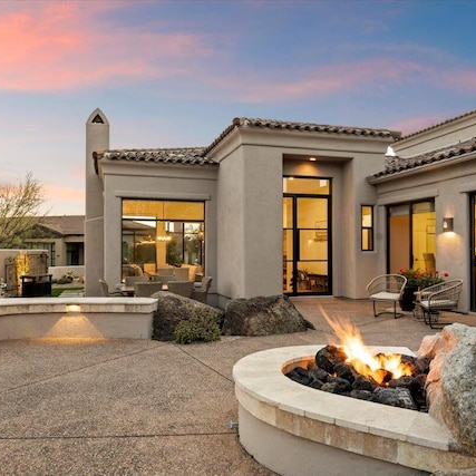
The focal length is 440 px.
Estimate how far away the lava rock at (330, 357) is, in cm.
421.9
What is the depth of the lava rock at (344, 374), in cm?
386.0
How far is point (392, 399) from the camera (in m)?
3.225
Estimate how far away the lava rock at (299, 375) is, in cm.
385.5
